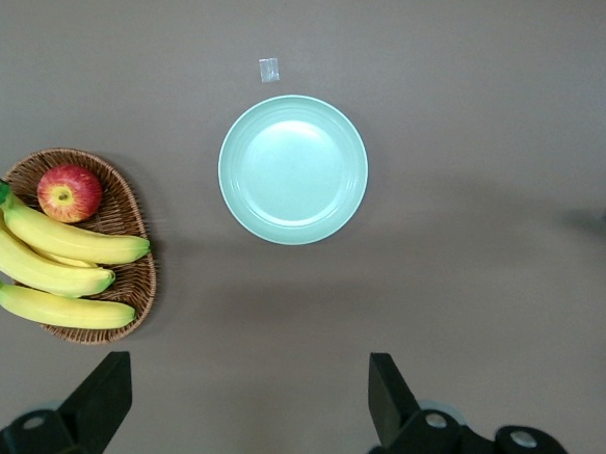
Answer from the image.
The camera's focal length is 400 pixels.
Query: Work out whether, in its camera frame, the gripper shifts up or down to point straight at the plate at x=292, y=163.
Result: up
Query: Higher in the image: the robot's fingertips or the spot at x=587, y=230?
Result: the spot at x=587, y=230
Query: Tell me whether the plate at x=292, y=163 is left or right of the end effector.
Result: right
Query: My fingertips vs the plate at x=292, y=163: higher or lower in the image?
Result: lower
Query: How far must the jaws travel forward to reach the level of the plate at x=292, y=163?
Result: 15.6 inches
